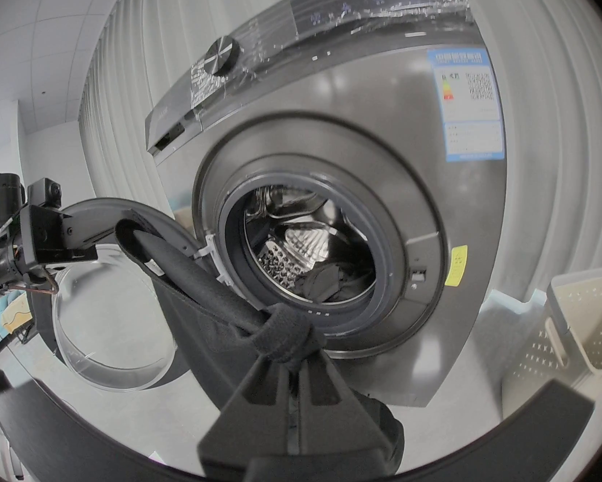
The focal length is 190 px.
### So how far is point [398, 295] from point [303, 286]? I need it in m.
0.228 m

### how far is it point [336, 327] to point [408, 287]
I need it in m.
0.159 m

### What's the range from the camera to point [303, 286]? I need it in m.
0.431 m

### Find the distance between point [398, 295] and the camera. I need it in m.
0.248 m

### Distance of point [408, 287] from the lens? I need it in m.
0.236 m

